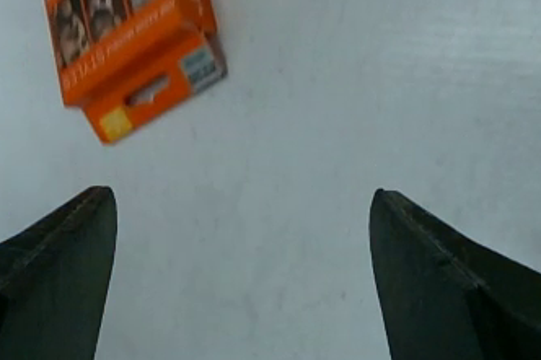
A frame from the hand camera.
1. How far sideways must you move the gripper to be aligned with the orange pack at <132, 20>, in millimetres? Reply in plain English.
The off-center distance of the orange pack at <132, 20> from the gripper centerline is 51 millimetres to the left.
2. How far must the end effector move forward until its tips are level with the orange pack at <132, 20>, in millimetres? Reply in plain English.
Projected onto the approach axis, the distance from the fingertips to the orange pack at <132, 20> comes to 154 millimetres.
